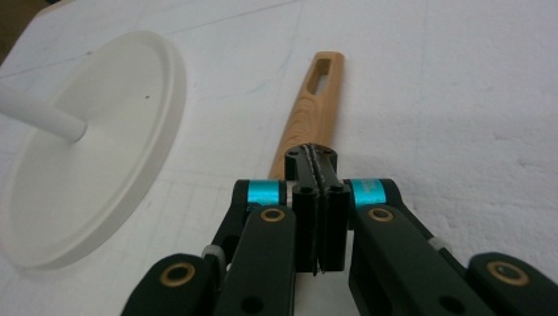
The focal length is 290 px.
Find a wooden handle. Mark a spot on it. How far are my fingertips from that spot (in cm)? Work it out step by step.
Where the fingertips would meet: at (301, 174), depth ≈ 11.2 cm
Wooden handle: at (311, 124), depth ≈ 12.5 cm
Forward = object depth - fingertip depth = 12.5 - 11.2 = 1.3 cm
Right of the fingertips ≈ 0.5 cm
Down from the fingertips ≈ -2.1 cm
Total distance = sqrt(forward^2 + right^2 + down^2) = sqrt(1.3^2 + 0.5^2 + (-2.1)^2) = 2.5 cm
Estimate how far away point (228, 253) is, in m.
0.071
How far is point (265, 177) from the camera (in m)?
0.143
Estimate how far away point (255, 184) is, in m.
0.085
